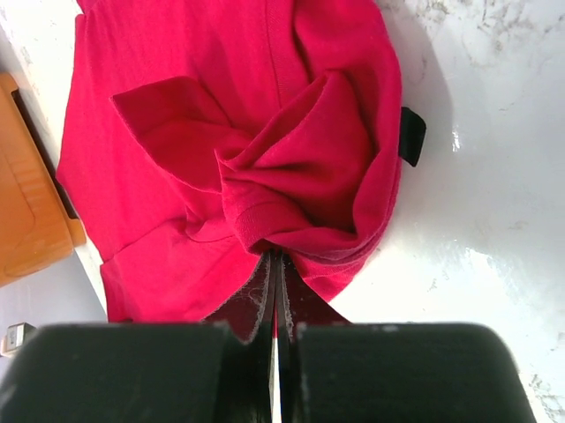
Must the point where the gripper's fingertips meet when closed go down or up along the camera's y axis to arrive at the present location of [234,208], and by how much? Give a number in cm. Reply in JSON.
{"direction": "up", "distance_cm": 2.2}

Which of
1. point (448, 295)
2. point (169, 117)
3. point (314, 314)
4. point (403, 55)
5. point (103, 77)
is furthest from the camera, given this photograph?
point (103, 77)

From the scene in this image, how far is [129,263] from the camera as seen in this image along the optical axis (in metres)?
0.438

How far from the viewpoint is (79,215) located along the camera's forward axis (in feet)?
1.880

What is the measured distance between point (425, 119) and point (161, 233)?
0.272 meters

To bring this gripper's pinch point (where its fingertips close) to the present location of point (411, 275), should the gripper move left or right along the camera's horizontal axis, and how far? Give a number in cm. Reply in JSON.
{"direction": "right", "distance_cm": 6.1}

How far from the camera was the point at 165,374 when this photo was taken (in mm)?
31

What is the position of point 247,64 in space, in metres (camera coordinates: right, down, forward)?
(-0.016, -0.073, 0.170)

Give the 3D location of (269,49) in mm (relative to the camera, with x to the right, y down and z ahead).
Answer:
(-5, -72, 153)

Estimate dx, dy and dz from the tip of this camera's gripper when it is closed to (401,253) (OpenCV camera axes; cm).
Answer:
(5.6, -0.2, 0.6)

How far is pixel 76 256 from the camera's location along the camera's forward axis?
819 millimetres

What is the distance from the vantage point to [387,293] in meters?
0.169

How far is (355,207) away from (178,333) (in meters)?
0.106

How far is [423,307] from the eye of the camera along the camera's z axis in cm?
15.7

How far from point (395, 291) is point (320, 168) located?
0.238ft

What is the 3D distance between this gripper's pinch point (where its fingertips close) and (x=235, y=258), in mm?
103

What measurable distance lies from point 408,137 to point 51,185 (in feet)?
2.083

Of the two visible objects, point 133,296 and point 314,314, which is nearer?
point 314,314

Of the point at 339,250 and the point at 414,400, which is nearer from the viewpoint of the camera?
the point at 414,400

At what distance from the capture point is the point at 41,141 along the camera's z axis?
59.0 centimetres

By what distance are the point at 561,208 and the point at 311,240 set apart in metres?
0.082

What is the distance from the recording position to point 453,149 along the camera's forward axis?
12.3cm

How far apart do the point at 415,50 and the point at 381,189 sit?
50mm

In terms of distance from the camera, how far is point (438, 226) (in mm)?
138

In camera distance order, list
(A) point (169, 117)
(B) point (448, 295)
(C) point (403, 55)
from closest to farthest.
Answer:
(C) point (403, 55), (B) point (448, 295), (A) point (169, 117)

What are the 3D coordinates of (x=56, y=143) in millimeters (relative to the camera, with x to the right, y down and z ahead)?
(-344, -106, 525)

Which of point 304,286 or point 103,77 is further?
point 103,77
